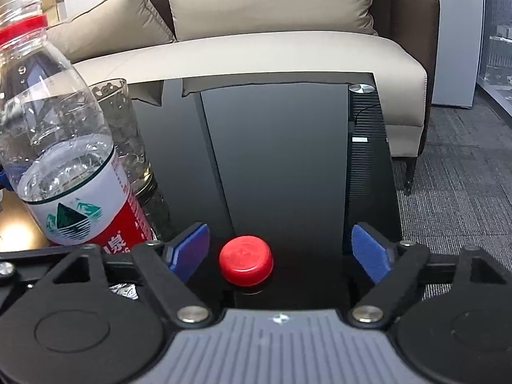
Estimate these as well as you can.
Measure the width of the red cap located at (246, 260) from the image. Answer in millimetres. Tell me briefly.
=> Probably around 36 millimeters.
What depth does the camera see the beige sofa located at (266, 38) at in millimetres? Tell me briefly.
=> Roughly 946 millimeters from the viewpoint.
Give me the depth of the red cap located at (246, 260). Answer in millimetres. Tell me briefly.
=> The camera is 185 millimeters from the red cap located at (246, 260).
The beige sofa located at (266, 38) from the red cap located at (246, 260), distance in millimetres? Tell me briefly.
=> It's about 896 millimeters.
